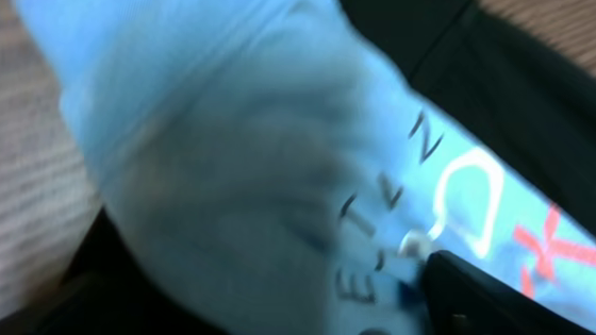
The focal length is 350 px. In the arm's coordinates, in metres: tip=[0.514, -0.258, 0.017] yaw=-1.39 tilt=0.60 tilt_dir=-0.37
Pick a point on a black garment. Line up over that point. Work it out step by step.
Black garment: pixel (542, 113)
Spot straight below the gripper: (283, 268)
Offset right in the picture ≈ 0.119 m
Offset up in the picture ≈ 0.052 m
Picture right, in the arm's axes = (cos(yaw), sin(yaw)) = (cos(-1.39), sin(-1.39)) = (0.180, -0.984)
Picture up, in the arm's axes = (-sin(yaw), cos(yaw)) = (0.984, 0.180)
Move = offset right × picture right + offset up × picture up = 0.119 × (0.180, -0.984) + 0.052 × (0.984, 0.180) = (0.073, -0.108) m
Goal = tip + move = (0.514, -0.258) + (0.073, -0.108) = (0.587, -0.366) m
Distance to move = √(0.073² + (-0.108)²) = 0.130 m
Lined up before moving (within 0.02 m)? 0.130 ≥ 0.02, so no
